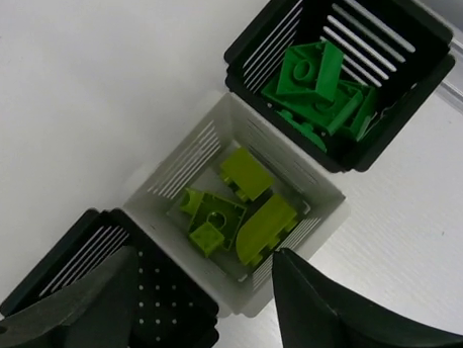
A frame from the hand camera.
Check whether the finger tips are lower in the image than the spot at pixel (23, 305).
No
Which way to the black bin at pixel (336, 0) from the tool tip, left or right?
Right
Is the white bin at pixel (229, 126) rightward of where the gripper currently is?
Yes
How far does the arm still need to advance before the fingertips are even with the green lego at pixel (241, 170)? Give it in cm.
About 10.1 centimetres
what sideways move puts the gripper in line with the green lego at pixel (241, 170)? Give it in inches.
Right by 0.9 inches
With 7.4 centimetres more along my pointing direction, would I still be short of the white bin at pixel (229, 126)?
Yes
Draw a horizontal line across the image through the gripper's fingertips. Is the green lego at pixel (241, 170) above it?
Yes
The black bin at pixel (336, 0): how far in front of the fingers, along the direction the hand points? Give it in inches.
About 5.4 inches
